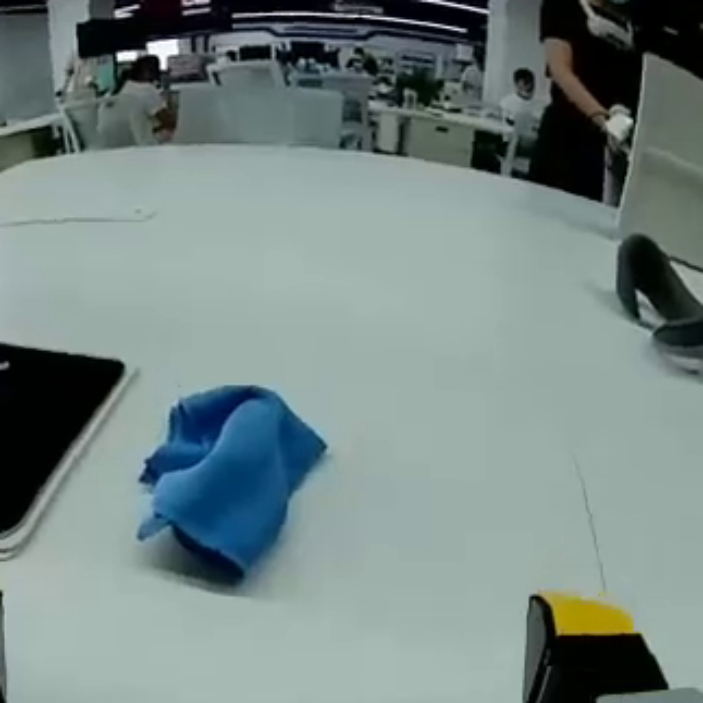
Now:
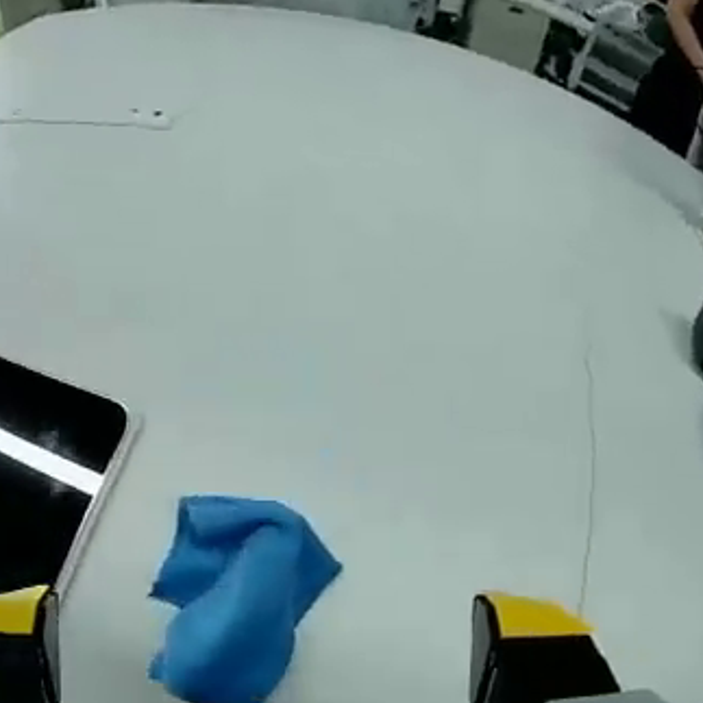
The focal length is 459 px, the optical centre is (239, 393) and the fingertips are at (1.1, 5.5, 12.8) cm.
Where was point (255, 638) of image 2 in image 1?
[243, 482]
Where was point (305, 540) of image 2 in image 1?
[285, 414]
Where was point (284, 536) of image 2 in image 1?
[263, 405]
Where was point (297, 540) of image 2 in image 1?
[276, 409]
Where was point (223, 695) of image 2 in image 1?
[211, 534]
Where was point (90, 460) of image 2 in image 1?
[87, 399]
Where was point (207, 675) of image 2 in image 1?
[195, 510]
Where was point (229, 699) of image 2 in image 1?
[218, 539]
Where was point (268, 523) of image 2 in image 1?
[249, 396]
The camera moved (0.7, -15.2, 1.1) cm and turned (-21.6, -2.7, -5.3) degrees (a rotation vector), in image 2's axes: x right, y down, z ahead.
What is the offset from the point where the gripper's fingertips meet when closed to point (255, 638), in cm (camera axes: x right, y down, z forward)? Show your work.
Match in image 1: (243, 482)
Lens distortion: too large to triangulate
Depth ≈ 18.8 cm
Right of the camera ≈ 0.7 cm
Down from the camera ≈ 11.2 cm
From the fingertips = (right, down, depth) - fingertips = (0.7, 11.2, 18.8) - (1.1, 5.5, 12.8) = (-0.4, 5.7, 6.0) cm
Is that point where the fingertips would close? no
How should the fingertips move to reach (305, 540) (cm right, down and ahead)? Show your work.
Match in image 1: (285, 414)
Lens distortion: small
Corrected for the turn = (285, 414) rotated by (21.6, 2.7, 5.3) degrees = (316, 241)
Parallax in y = 241 - 540 = -299 px
Pixels from centre = 241 - 393 = -152 px
Depth = (focal length × move down - pixels from centre × move ahead) / parallax = (459 × (-15.2) - (-152) × 1.1) / (-299) = (-6976.8 - (-167.2)) / (-299) = -6809.6 / (-299) = 22.8 cm
Right of the camera ≈ 3.4 cm
Down from the camera ≈ 7.6 cm
From the fingertips = (right, down, depth) - fingertips = (3.4, 7.6, 22.8) - (1.1, 5.5, 12.8) = (2.3, 2.1, 10.0) cm
Is that point where the fingertips would close? no
